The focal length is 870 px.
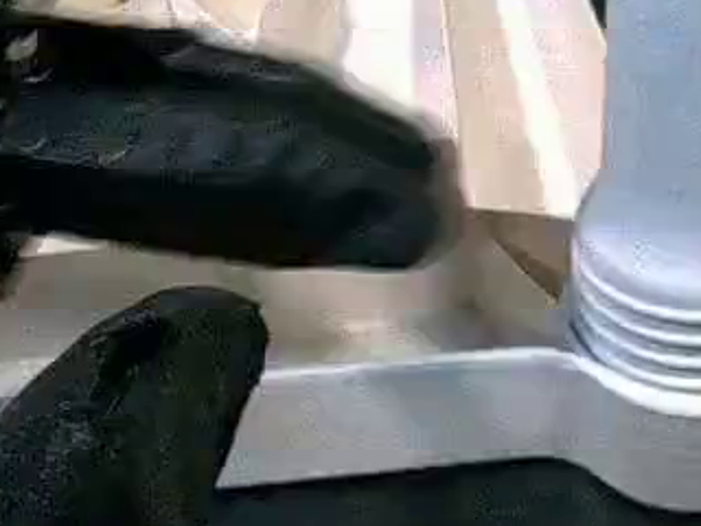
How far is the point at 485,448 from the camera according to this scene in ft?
0.77

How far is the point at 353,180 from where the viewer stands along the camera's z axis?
5.80 inches

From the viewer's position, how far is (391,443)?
0.775 ft

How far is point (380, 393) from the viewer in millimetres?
225

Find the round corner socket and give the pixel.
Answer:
(697, 417)
